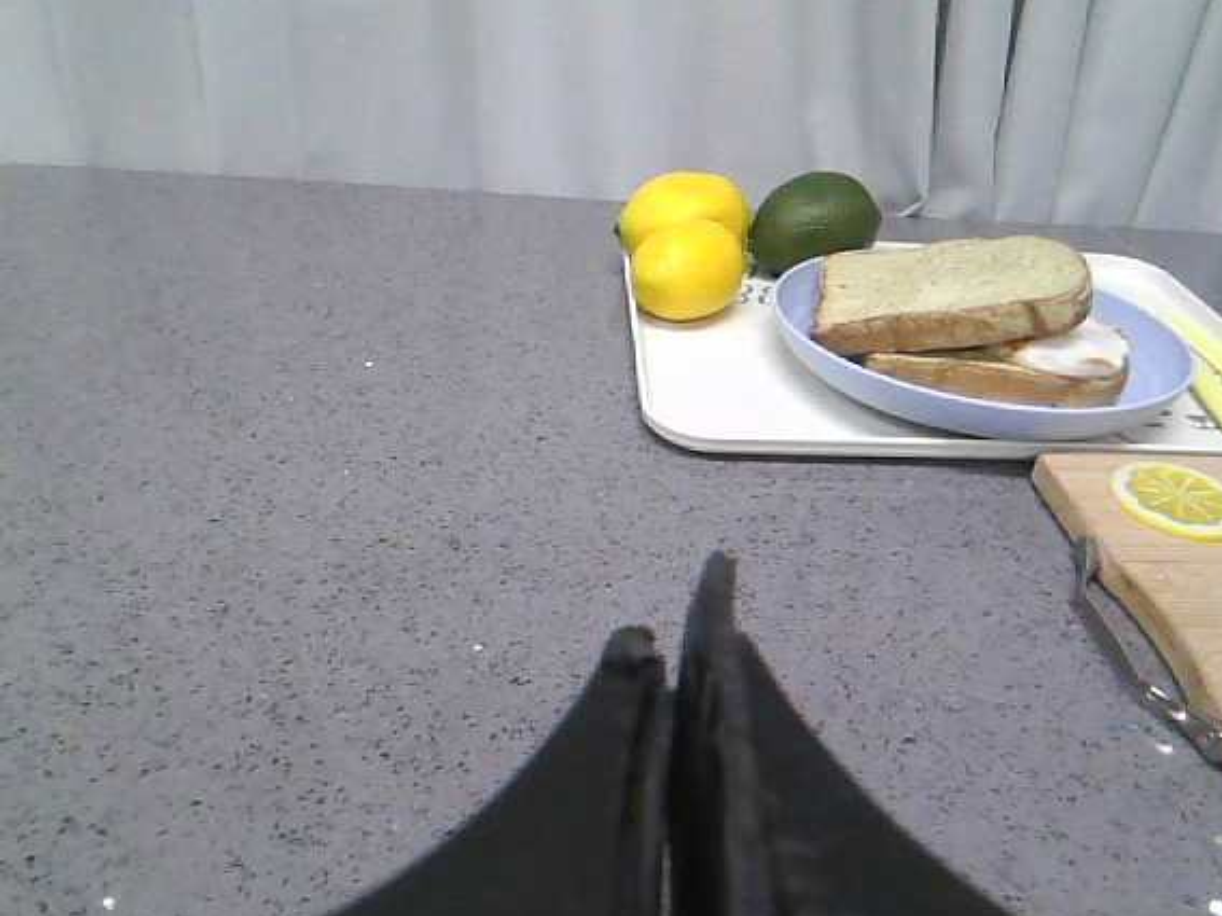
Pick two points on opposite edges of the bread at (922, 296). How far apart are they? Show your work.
True size ≈ 13.7 cm
Endpoints: (820, 304), (1091, 284)
Apparent size = √((1091 − 820)² + (304 − 284)²) = 272 px
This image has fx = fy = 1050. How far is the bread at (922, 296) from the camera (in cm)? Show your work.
Distance from the camera = focal length × true size / apparent size = 1050 × 13.7 / 272 = 52.9 cm
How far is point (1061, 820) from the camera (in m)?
0.34
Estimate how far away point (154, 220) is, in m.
0.68
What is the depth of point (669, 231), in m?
0.61
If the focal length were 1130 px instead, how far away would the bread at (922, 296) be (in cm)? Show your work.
Distance from the camera = focal length × true size / apparent size = 1130 × 13.7 / 272 = 56.9 cm
